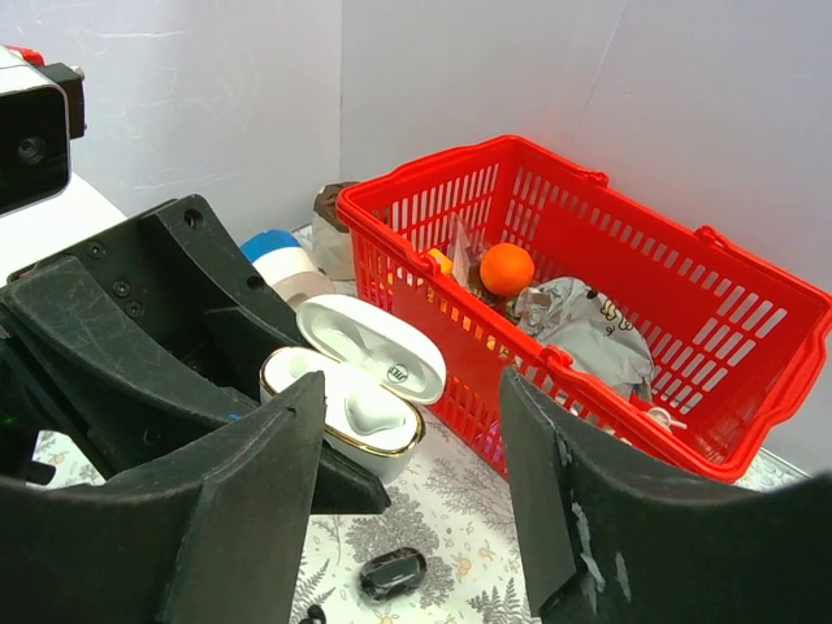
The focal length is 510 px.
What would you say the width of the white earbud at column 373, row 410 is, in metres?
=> 0.017 metres
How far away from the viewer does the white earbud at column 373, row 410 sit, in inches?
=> 6.0 inches
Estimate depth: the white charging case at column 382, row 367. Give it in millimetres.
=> 166 millimetres
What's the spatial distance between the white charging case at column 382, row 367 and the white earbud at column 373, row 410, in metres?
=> 0.018 metres
